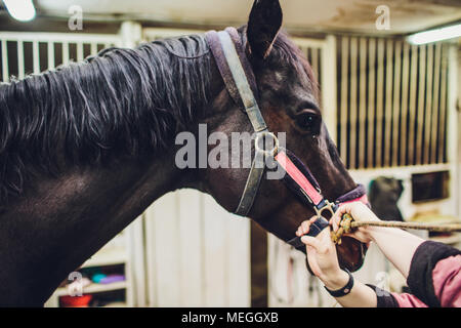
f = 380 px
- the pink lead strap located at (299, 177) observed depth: 37 in.
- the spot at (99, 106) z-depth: 33 in.
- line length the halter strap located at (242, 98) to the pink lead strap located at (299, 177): 10 in.
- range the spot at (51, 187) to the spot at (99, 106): 8 in.
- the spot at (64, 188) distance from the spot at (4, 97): 9 in.
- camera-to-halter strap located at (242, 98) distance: 35 in.
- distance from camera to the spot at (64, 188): 33 in.
